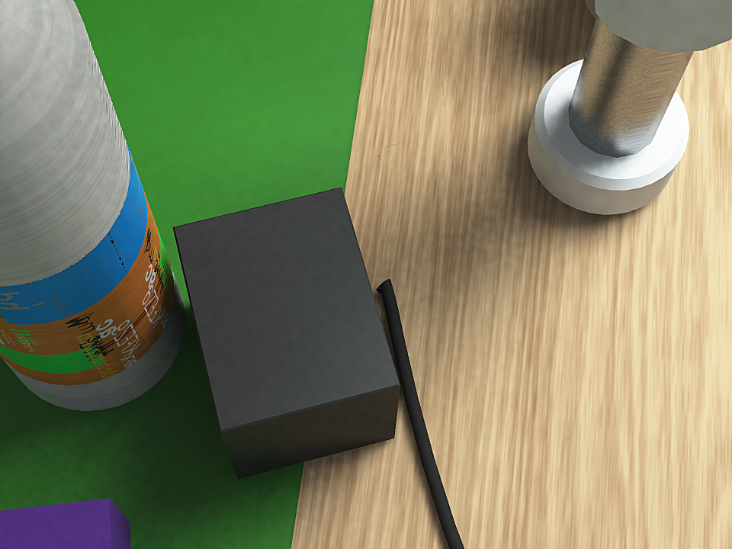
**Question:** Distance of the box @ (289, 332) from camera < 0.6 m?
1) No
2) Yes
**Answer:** 2

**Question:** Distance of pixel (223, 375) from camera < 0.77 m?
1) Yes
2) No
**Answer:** 1

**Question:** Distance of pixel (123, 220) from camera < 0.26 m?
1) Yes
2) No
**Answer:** 2

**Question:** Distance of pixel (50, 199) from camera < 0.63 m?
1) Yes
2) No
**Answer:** 1

